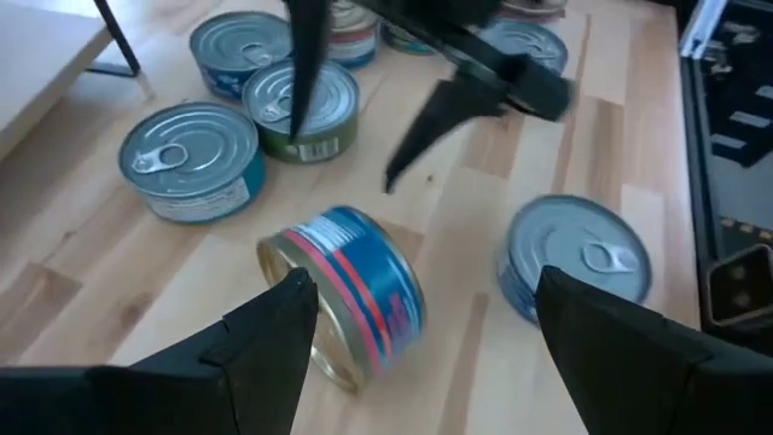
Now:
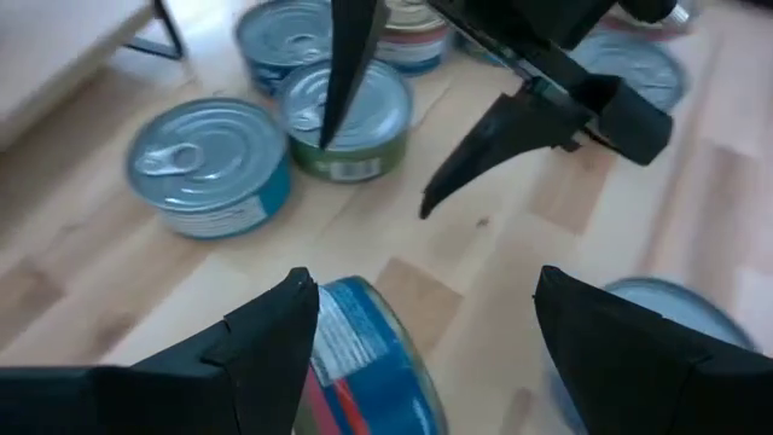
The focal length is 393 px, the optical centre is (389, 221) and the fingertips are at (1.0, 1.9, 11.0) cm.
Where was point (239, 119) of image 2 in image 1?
[213, 118]
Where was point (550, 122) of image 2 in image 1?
[479, 96]
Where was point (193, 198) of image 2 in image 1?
[188, 186]
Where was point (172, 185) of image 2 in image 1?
[166, 178]
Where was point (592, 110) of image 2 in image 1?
[511, 83]
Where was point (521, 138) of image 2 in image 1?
[459, 112]
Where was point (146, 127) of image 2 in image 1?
[129, 135]
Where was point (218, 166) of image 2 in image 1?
[202, 159]
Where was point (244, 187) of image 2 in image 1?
[231, 173]
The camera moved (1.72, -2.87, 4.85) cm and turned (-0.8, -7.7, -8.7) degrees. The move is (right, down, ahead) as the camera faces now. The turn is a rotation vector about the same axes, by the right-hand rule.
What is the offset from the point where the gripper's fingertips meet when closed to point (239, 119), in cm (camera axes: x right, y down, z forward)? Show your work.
Same point in image 1: (213, 118)
Lens distortion: small
Without the rotation = (213, 118) rotated by (0.8, 7.7, 8.7) degrees = (289, 97)
Disparity in x = 289 - 239 = 50 px
Pixels from centre = 289 - 389 = -100 px
Depth = (focal length · move right - pixels from centre · move ahead) / disparity = (393 · 1.72 - (-100) · 4.85) / 50 = (675.96 - (-485)) / 50 = 1160.96 / 50 = 23.2 cm
Right of the camera = (x - centre x) · depth / focal length = (239 - 389) · 23.2 / 393 = -8.9 cm
Down from the camera = (y - centre y) · depth / focal length = (119 - 221) · 23.2 / 393 = -6.0 cm
From the fingertips = (right, down, depth) - fingertips = (-8.9, -6.0, 23.2) - (1.0, 1.9, 11.0) = (-9.9, -7.9, 12.2) cm
Between the fingers? no
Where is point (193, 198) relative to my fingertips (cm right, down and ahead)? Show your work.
Same point in image 1: (188, 186)
Lens distortion: small
Without the rotation = (188, 186) rotated by (0.8, 7.7, 8.7) degrees = (258, 158)
Disparity in x = 258 - 193 = 65 px
Pixels from centre = 258 - 389 = -131 px
Depth = (focal length · move right - pixels from centre · move ahead) / disparity = (393 · 1.72 - (-131) · 4.85) / 65 = (675.96 - (-635.35)) / 65 = 1311.31 / 65 = 20.2 cm
Right of the camera = (x - centre x) · depth / focal length = (193 - 389) · 20.2 / 393 = -10.1 cm
Down from the camera = (y - centre y) · depth / focal length = (198 - 221) · 20.2 / 393 = -1.2 cm
From the fingertips = (right, down, depth) - fingertips = (-10.1, -1.2, 20.2) - (1.0, 1.9, 11.0) = (-11.1, -3.1, 9.2) cm
Between the fingers? no
